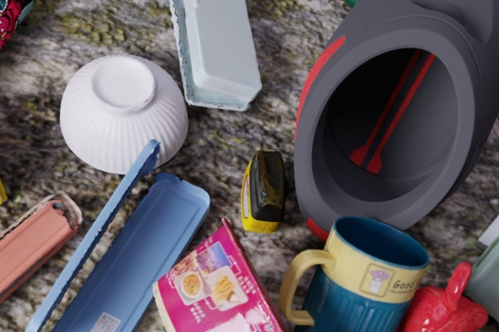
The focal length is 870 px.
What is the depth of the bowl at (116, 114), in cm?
79.9
